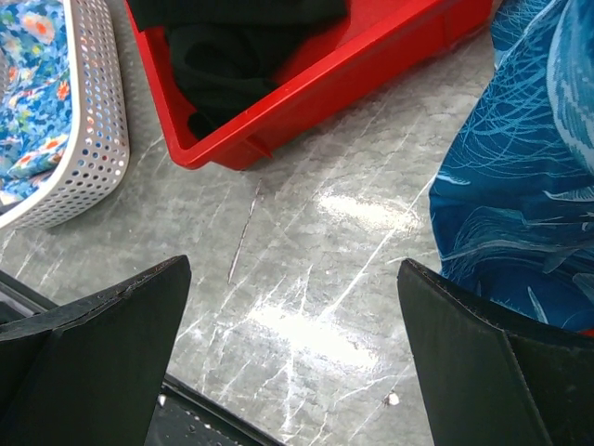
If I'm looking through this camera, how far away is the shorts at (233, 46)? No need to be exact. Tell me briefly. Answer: About 31 centimetres.
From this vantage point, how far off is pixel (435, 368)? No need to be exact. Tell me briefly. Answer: That's 11 centimetres.
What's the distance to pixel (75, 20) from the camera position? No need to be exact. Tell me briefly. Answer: Pixel (75, 20) sits about 39 centimetres away.
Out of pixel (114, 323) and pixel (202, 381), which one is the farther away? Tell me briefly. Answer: Pixel (202, 381) is further.
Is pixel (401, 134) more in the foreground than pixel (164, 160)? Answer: Yep
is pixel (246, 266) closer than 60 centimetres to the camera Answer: Yep
